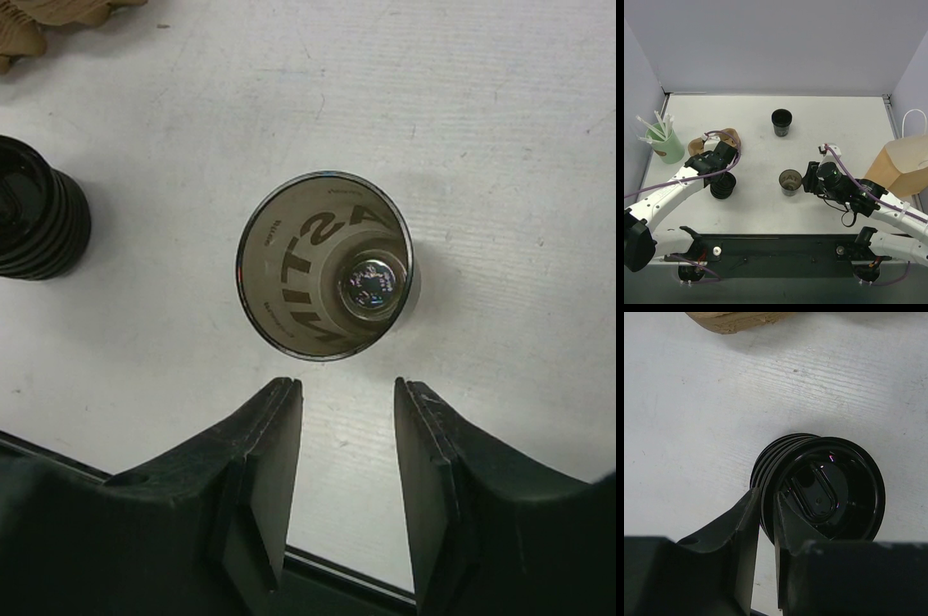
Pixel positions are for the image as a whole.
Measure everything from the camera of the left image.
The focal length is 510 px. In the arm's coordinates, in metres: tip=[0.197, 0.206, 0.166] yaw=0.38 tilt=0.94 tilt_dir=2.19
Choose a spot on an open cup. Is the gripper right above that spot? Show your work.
Open cup: at (323, 269)
Where the gripper would land: (430, 346)
Error right in the image ≈ -0.065 m
Error up in the image ≈ 0.048 m
Image right, in the arm's axes = (cos(yaw), sin(yaw)) = (cos(0.38), sin(0.38)) = (0.929, 0.371)
Image up, in the arm's axes = (-sin(yaw), cos(yaw)) = (-0.371, 0.929)
Move = error right · image right + error up · image up = -0.065 · (0.929, 0.371) + 0.048 · (-0.371, 0.929) = (-0.078, 0.020) m
Target = tip + move = (0.197, 0.206) + (-0.078, 0.020) = (0.119, 0.226) m
Length of the move = √((-0.078)² + 0.020²) = 0.081 m
Lined up (within 0.02 m)? 0.081 ≥ 0.02, so no
